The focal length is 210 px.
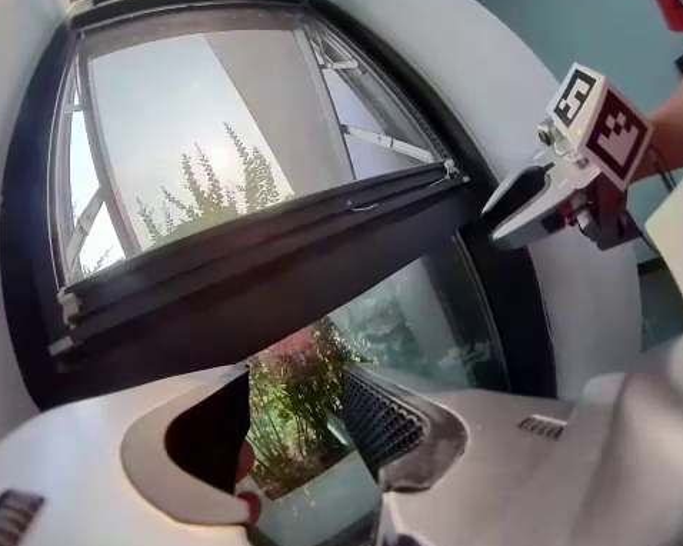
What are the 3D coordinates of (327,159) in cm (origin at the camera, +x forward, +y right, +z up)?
(66.8, -3.6, 37.8)

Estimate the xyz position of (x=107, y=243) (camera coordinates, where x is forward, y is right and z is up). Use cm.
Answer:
(29.3, -48.2, 5.5)

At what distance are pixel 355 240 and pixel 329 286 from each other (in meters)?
0.067

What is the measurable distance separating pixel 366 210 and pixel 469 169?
33.2 cm

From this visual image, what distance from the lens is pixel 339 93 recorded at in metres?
0.558

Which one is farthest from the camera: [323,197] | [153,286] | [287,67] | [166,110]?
[287,67]

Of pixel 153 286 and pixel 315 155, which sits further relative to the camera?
pixel 315 155

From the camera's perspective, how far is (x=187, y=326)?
16.8 cm

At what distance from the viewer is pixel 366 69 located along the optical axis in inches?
16.88

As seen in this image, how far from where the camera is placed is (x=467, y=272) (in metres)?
0.547

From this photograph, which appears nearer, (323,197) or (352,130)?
(323,197)

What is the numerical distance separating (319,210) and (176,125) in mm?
496

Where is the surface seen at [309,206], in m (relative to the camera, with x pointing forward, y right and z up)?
(0.239, -0.036, 0.076)

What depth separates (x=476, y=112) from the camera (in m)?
0.384

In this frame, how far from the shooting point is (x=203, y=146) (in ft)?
1.388

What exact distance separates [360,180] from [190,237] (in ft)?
0.729

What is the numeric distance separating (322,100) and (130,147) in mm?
576

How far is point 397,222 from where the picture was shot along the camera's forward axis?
0.309 metres

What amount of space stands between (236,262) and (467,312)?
620mm

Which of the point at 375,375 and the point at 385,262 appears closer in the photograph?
the point at 375,375

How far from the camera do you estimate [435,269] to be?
63.0 centimetres

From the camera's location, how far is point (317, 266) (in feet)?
0.787

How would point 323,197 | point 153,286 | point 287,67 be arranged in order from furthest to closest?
1. point 287,67
2. point 323,197
3. point 153,286
